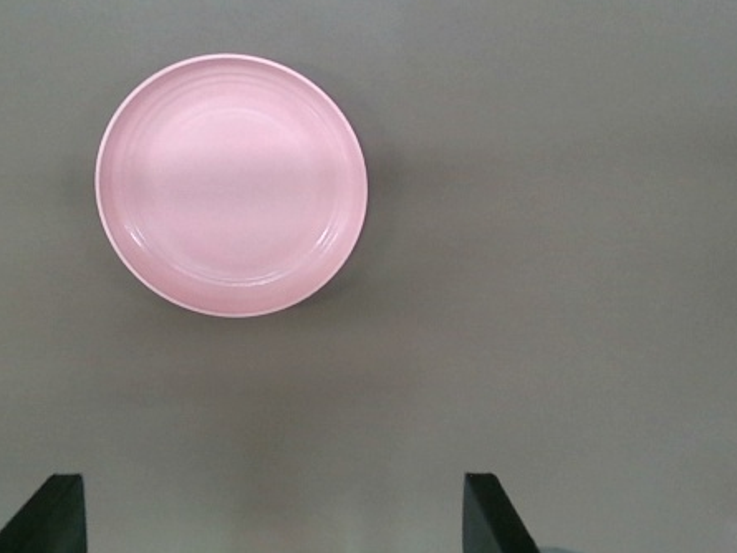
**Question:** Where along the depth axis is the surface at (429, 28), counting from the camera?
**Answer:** Depth: 17.9 inches.

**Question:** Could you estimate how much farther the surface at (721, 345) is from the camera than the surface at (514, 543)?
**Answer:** Close to 18.2 inches.

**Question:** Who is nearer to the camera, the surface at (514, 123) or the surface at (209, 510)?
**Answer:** Looks like the surface at (514, 123).

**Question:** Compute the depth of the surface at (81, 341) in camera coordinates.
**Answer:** The surface at (81, 341) sits about 20.2 inches away.

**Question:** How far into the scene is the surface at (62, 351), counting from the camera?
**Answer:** That's 20.2 inches.

